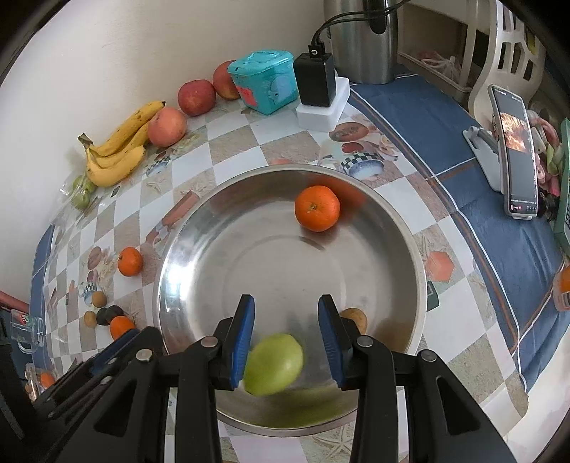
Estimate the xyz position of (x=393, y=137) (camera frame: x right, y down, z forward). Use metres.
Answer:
(0.138, -0.137, 0.228)

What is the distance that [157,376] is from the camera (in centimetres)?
6.2

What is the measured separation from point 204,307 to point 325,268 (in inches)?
4.78

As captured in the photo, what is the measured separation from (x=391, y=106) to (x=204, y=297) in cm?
35.9

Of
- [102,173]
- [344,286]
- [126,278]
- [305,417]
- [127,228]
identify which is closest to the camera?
[305,417]

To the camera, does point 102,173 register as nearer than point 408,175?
No

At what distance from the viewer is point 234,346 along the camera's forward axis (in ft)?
0.256

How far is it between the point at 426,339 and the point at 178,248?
0.808 feet

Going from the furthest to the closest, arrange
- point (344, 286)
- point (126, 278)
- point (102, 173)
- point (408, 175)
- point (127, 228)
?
1. point (102, 173)
2. point (127, 228)
3. point (126, 278)
4. point (408, 175)
5. point (344, 286)

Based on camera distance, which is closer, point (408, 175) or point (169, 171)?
point (408, 175)

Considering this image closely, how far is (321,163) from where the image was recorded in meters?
0.232

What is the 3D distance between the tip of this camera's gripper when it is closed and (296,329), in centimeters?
5.9

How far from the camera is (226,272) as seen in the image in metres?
0.208

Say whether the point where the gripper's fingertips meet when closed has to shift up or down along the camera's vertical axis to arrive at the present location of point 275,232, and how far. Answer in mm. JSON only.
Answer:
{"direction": "up", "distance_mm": 49}

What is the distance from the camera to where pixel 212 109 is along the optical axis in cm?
33.7

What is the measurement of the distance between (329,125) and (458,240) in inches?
7.93

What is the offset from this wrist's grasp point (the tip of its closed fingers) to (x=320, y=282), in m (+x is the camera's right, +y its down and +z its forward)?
(0.030, -0.004, 0.057)

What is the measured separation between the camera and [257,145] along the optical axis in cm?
26.4

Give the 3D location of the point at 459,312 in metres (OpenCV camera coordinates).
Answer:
(0.159, 0.061, 0.144)

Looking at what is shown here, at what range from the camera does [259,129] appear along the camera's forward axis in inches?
10.90

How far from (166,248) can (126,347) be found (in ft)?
0.376

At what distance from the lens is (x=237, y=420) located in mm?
125

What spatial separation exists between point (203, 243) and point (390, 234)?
0.586 feet

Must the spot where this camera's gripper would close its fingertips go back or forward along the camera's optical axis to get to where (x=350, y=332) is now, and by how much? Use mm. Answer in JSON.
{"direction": "back", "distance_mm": 46}

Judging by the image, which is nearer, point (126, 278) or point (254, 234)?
point (254, 234)

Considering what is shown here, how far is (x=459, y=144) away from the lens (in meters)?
0.206

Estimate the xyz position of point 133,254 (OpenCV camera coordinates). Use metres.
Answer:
(-0.183, 0.011, 0.219)
